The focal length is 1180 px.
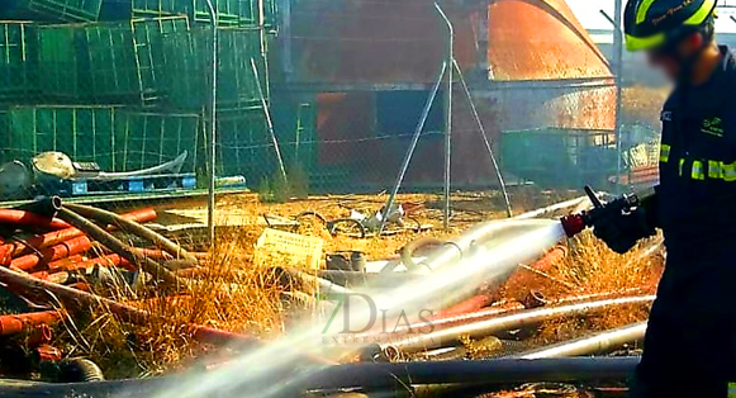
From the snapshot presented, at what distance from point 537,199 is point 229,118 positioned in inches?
171

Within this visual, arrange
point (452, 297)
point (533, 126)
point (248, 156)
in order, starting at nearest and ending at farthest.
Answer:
1. point (452, 297)
2. point (248, 156)
3. point (533, 126)

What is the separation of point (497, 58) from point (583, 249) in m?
10.6

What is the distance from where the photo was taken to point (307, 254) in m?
8.23

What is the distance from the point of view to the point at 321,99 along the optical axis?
718 inches

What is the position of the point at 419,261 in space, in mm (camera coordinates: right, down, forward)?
(363, 440, 8251)

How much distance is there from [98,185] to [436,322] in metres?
7.09

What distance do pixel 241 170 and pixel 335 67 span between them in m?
3.55

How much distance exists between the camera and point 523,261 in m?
8.41

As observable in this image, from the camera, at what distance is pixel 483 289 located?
804cm

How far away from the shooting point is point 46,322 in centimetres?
612

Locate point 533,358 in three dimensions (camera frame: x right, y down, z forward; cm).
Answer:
(81, 78, 574)

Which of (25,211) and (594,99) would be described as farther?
(594,99)

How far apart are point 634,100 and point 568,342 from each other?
1278 centimetres

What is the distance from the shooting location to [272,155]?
16.2 m

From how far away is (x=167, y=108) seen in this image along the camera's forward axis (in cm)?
1652

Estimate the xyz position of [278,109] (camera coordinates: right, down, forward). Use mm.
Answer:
(-1330, -1315, 17511)

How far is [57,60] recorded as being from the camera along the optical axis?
16425 mm

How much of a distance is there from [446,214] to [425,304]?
4.22 m

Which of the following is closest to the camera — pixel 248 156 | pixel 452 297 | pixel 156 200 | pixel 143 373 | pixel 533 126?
pixel 143 373

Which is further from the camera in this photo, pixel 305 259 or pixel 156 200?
pixel 156 200

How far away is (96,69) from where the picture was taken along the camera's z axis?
1646 centimetres
